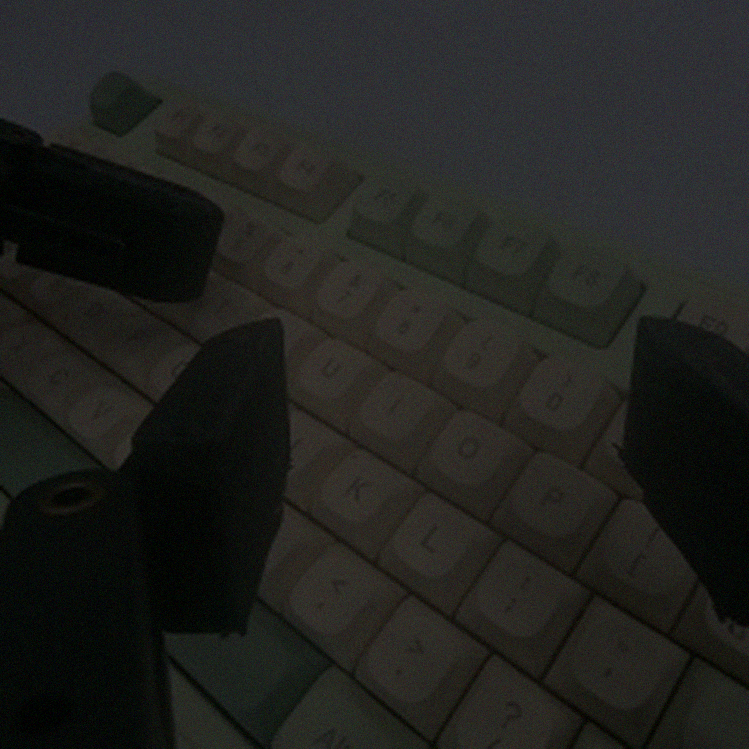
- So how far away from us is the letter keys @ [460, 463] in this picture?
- 0.13 m
